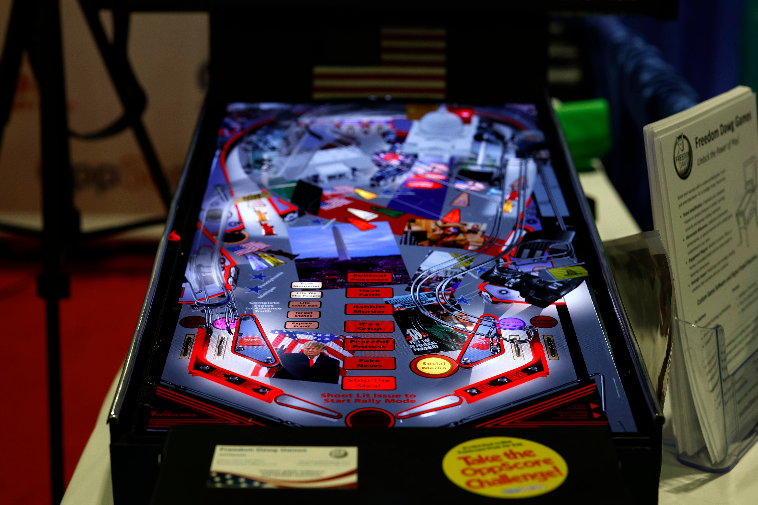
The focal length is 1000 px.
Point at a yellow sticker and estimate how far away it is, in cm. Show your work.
Pixel: (504, 467)
Opposite edges: (442, 462), (568, 472)
Apparent size = √((568 - 442)² + (472 - 462)²) = 126 px
Physical size ≈ 7.6 cm
Depth = focal length · physical size / apparent size = 1000 · 7.6 / 126 = 60.3 cm
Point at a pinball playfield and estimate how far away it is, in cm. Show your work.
Pixel: (387, 278)
Opposite edges: (186, 266), (588, 289)
Apparent size = √((588 - 186)² + (289 - 266)²) = 403 px
Physical size ≈ 29.9 cm
Depth = focal length · physical size / apparent size = 1000 · 29.9 / 403 = 74.2 cm
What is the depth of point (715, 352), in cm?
73.0
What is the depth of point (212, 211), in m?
0.81
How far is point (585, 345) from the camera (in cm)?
68.7
